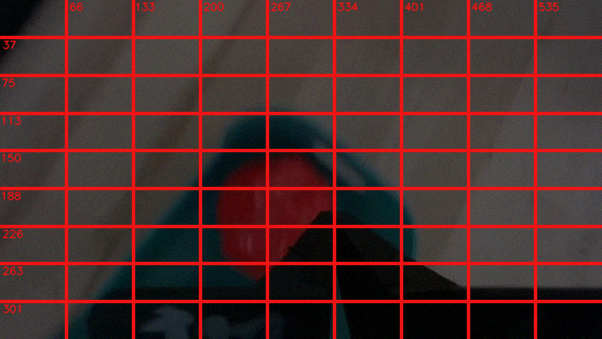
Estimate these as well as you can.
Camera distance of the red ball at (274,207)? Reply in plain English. In camera coordinates, the red ball at (274,207) has a depth of 13.2 cm.
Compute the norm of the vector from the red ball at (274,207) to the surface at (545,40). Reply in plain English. Measured point to point, the red ball at (274,207) and the surface at (545,40) are 24.2 cm apart.
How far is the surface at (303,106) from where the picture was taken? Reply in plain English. The surface at (303,106) lies at roughly 18.6 cm from the camera.
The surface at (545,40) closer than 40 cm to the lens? Yes
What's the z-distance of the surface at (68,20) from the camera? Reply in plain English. The range from the camera to the surface at (68,20) is 15.9 cm.
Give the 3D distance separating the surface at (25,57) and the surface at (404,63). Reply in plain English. Measured point to point, the surface at (25,57) and the surface at (404,63) are 21.5 cm apart.
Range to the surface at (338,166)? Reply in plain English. From the viewpoint of this photo, the surface at (338,166) is 19.0 cm away.
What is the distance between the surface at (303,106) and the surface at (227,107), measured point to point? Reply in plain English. The estimated distance from the surface at (227,107) to the surface at (303,106) is 4.5 cm.
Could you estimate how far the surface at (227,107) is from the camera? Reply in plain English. The distance from the camera to the surface at (227,107) comes out to 17.6 cm.
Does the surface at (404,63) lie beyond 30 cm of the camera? No
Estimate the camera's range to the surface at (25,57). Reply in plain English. Relative to the camera, the surface at (25,57) sits at a depth of 15.5 cm.
